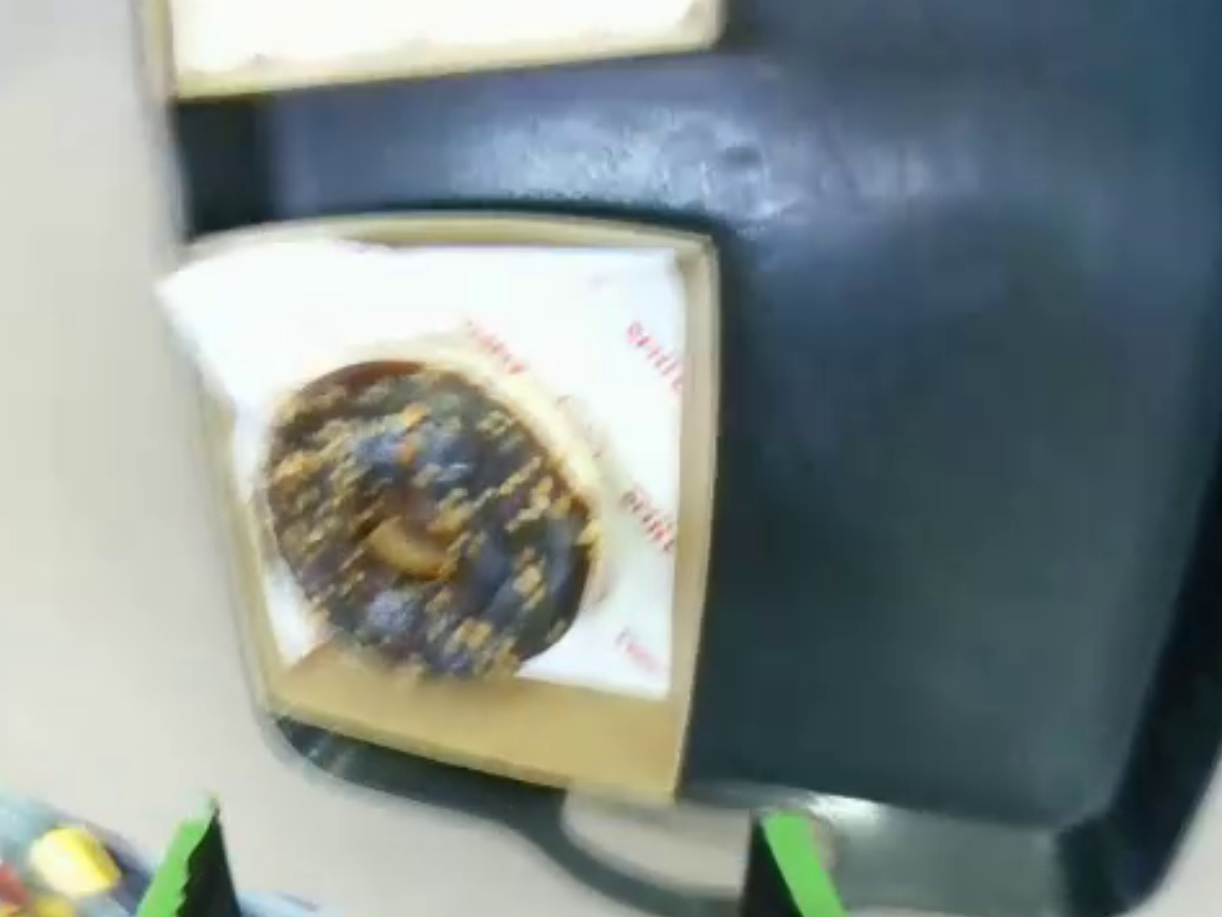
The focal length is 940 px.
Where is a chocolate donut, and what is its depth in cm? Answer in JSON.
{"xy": [435, 533], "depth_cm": 22.9}
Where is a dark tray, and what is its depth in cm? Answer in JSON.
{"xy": [988, 179], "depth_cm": 17.4}
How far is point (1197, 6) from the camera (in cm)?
13.3
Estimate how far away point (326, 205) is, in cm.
23.4
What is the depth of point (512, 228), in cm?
19.4
